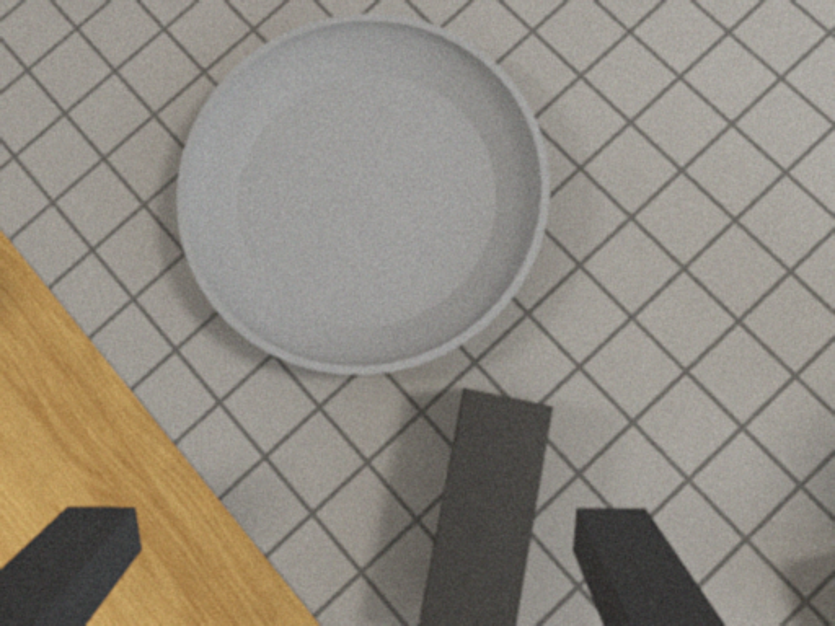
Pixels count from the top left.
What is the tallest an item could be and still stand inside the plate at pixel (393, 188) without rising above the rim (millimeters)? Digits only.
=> 13
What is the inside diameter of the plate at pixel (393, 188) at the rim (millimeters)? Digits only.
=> 144
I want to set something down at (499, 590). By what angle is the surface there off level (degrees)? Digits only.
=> 0
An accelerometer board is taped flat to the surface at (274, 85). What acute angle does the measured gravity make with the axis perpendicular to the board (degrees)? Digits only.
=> 32
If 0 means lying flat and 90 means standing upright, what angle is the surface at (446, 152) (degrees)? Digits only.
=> 0
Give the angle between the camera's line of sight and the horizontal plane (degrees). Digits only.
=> 82
